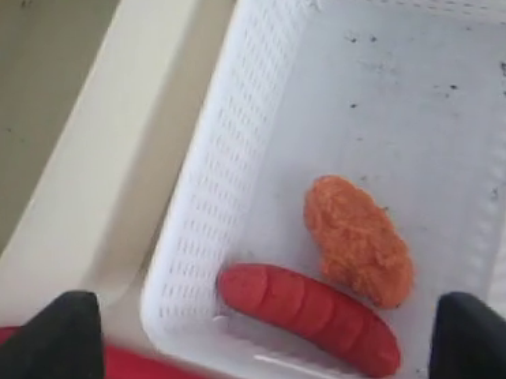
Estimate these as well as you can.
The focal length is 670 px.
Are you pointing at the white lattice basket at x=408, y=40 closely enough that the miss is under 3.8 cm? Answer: No
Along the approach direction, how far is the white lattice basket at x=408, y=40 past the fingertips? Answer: Looks like 26.0 cm.
